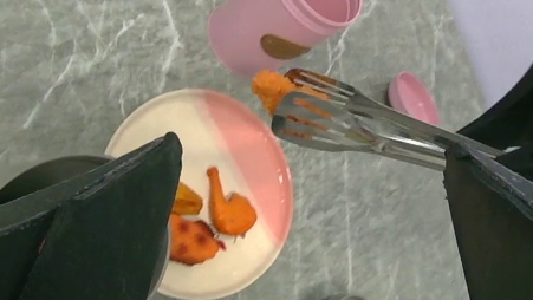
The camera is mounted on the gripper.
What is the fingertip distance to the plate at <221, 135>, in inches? 14.6 in
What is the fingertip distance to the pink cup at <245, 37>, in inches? 14.7 in
